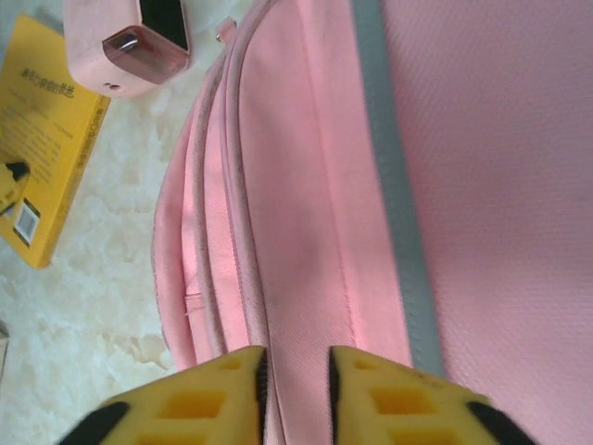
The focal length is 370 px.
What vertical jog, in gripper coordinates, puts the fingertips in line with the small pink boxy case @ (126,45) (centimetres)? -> Up 7.6 centimetres
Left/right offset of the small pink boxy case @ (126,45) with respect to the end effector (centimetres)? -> Left 11.6 centimetres
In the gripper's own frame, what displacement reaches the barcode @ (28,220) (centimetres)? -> Left 26.4 centimetres, down 7.6 centimetres, forward 25.4 centimetres
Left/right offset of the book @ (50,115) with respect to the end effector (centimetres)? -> Left 22.8 centimetres
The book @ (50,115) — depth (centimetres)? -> 33.5 centimetres
